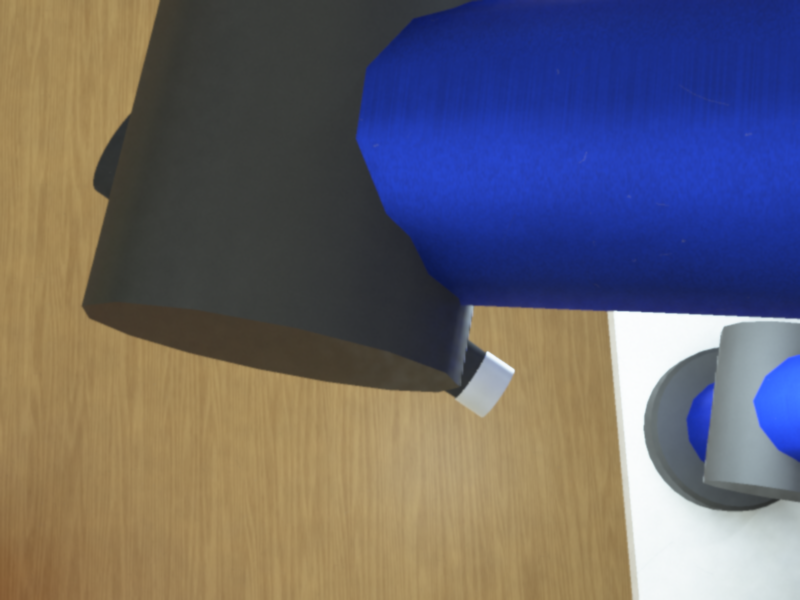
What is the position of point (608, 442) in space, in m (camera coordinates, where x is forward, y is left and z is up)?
(1.574, -0.337, -0.230)

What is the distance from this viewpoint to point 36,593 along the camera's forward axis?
153.0 cm

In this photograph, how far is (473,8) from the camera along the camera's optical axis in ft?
0.779

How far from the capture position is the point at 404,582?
153.1 cm

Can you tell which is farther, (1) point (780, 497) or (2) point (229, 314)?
(1) point (780, 497)

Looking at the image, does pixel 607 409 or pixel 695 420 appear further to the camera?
pixel 607 409

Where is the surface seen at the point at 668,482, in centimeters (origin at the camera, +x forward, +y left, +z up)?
(81.0, -22.3, -15.2)

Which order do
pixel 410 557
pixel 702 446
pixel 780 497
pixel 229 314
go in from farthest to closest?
pixel 410 557
pixel 702 446
pixel 780 497
pixel 229 314

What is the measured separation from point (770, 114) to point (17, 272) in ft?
5.286

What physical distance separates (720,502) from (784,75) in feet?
2.150

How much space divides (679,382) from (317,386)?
87.2 centimetres

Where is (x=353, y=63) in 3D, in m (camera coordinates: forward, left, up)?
(0.229, 0.011, 0.056)

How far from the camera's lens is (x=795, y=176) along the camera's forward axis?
0.191 meters

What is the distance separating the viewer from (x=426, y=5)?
0.239 metres

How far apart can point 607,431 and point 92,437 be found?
835mm

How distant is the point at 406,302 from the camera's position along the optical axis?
0.755ft

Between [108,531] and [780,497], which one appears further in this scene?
[108,531]

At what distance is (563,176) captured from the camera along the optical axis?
21.0cm

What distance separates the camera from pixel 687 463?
0.792 metres

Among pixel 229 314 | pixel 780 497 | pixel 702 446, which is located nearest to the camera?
pixel 229 314

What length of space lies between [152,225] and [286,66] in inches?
1.92

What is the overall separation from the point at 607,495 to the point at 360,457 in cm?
40.0

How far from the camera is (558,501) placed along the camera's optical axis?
5.102ft
